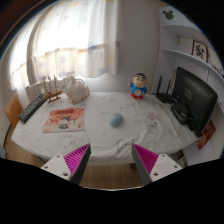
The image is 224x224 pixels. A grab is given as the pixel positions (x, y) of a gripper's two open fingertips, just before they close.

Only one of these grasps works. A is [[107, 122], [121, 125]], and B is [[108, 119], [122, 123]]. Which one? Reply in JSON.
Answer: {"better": "B", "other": "slips"}

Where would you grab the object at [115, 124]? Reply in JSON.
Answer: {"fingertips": [[108, 119], [123, 121]]}

